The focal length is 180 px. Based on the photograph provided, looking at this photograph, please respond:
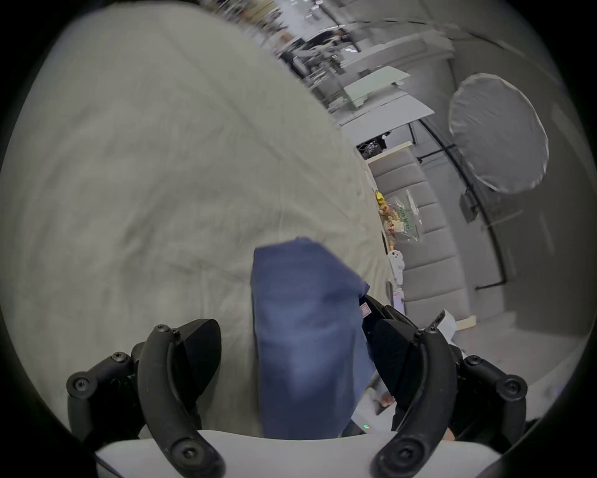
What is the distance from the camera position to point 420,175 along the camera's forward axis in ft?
2.881

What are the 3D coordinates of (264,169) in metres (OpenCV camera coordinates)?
(-0.040, -0.081, 0.191)

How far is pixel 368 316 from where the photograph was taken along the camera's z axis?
0.709ft

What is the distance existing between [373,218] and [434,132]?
8550 millimetres

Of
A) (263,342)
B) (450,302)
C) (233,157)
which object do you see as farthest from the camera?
(450,302)

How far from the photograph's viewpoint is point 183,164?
0.110m

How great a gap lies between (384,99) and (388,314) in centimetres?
401.8

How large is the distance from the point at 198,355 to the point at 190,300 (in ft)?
0.119

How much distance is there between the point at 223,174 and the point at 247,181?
27mm

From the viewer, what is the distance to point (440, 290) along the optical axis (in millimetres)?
655

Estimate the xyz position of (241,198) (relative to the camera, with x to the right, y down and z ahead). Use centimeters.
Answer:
(-5.1, -3.7, 15.1)

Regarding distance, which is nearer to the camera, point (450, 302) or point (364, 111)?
point (450, 302)

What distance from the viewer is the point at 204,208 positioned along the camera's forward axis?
0.388ft

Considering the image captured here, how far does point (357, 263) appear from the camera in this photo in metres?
0.353

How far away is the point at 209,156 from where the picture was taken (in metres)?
0.132

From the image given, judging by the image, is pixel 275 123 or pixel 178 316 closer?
pixel 178 316

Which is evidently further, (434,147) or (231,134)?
(434,147)

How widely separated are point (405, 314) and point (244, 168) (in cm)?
93.0

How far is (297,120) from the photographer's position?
1.106 ft

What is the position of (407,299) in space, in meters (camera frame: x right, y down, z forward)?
(0.545, 0.299, 0.749)

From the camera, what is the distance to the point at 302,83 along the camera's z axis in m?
0.606

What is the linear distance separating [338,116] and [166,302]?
427.8cm

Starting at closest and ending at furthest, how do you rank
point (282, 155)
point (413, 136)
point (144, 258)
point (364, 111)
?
1. point (144, 258)
2. point (282, 155)
3. point (364, 111)
4. point (413, 136)
